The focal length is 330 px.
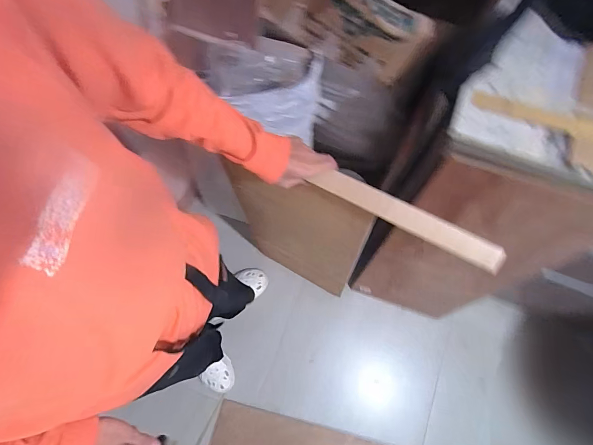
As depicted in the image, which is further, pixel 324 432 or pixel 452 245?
pixel 324 432

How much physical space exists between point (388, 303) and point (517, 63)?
99.6cm

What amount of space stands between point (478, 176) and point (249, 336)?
107.0 centimetres

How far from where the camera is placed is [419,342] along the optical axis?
1318 mm

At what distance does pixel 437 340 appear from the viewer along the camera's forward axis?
1309 mm

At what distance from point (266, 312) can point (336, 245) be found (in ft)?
2.373

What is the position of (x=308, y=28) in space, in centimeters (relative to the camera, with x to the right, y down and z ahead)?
(2.3, -39.2, 67.4)

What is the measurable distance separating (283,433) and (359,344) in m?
0.428

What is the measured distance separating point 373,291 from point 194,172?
78.9 centimetres

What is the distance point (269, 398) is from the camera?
1.250m

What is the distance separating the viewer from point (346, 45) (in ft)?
2.222

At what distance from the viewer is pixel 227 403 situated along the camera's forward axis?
4.076 feet

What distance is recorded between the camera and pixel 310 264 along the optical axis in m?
1.073

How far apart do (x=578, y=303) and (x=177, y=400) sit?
1364 mm

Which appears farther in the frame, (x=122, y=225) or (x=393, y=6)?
(x=393, y=6)

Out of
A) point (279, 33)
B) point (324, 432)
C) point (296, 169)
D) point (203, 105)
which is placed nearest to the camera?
point (203, 105)

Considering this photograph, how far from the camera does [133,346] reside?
15.06 inches

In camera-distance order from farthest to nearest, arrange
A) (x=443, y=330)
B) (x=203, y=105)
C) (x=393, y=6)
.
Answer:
(x=443, y=330) > (x=393, y=6) > (x=203, y=105)

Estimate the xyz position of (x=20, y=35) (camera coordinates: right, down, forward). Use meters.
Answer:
(-0.149, -0.101, 0.180)

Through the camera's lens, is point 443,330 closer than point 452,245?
No

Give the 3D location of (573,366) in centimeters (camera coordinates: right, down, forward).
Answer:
(92.5, 48.0, 111.7)

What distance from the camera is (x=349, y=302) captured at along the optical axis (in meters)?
1.405

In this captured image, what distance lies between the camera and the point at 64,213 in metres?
0.209
